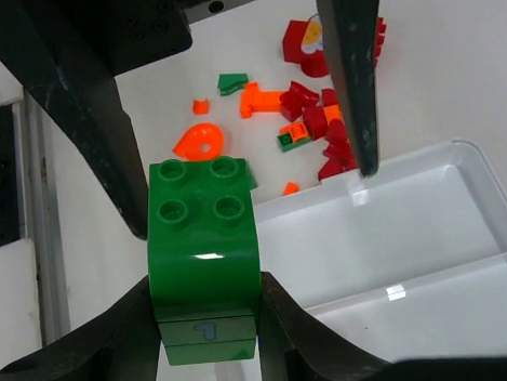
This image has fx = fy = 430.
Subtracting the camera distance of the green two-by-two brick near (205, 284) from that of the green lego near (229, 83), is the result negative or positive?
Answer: positive
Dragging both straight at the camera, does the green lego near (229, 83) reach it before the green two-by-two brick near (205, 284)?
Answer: no
